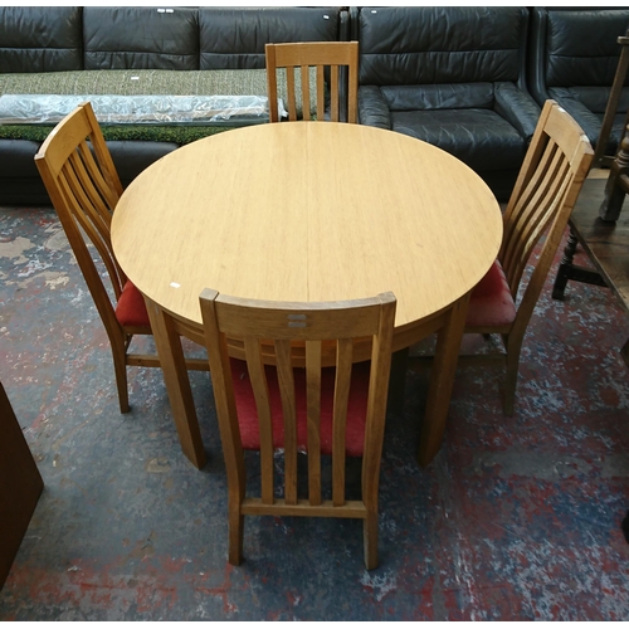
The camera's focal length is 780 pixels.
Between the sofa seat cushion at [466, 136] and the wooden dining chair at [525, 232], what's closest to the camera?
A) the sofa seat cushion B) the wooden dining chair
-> B)
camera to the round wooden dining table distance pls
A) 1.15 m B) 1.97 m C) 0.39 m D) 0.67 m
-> B)
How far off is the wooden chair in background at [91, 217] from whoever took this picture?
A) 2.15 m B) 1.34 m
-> A)
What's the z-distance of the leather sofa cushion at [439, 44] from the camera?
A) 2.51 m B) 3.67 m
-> B)
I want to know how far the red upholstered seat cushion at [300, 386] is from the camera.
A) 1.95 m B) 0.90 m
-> A)
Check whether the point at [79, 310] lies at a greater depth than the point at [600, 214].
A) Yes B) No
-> A)
